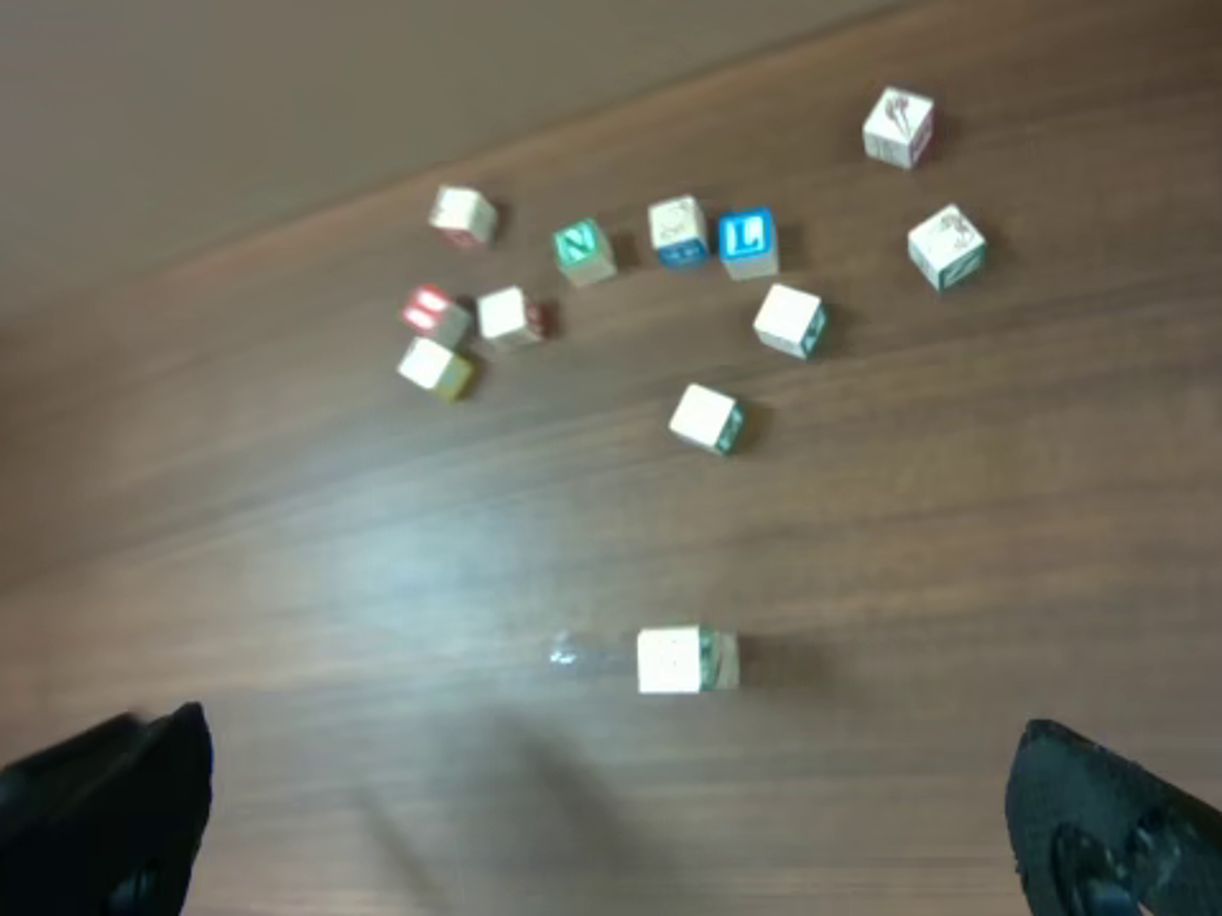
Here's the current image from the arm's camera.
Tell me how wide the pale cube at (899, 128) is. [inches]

1.5in

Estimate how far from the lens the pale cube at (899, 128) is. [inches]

19.2in

